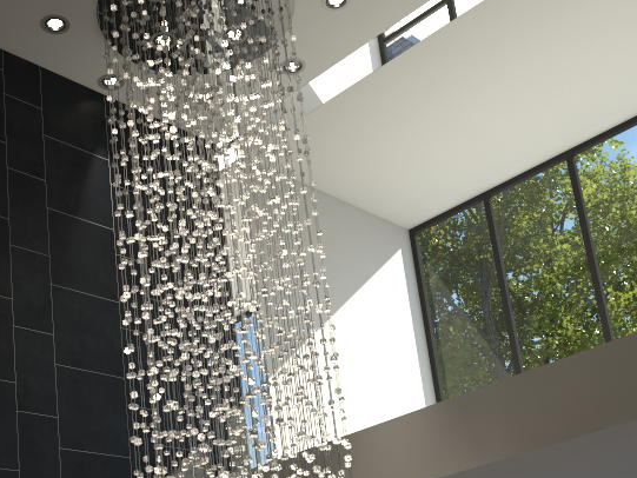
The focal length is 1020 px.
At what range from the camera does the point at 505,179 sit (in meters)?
9.70

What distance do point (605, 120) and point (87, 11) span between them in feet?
14.7

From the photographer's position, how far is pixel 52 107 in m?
7.29

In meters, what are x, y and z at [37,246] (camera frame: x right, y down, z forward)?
(-1.84, 0.05, 6.67)

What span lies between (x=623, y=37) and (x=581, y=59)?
0.34 metres

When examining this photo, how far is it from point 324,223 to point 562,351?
93.5 inches

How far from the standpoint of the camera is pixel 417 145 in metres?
8.97

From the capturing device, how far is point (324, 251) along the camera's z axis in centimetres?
911

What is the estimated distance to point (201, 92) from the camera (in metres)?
6.23

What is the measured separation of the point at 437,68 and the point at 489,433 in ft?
9.77

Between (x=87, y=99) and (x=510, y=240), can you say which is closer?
(x=87, y=99)

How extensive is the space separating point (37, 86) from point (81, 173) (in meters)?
0.66

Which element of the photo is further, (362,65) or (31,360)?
(362,65)

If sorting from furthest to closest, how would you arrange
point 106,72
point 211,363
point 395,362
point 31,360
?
point 395,362, point 106,72, point 31,360, point 211,363

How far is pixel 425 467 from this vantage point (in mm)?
6644

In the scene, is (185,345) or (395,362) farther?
(395,362)

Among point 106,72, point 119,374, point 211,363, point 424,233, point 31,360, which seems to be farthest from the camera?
point 424,233

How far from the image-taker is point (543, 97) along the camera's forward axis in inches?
338

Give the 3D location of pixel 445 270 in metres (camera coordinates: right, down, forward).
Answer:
(1.22, 0.31, 9.94)

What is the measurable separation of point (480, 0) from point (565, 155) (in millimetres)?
2397

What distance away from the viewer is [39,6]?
6856 mm

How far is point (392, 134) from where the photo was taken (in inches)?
345

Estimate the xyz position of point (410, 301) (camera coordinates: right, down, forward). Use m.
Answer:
(0.88, 0.61, 9.87)
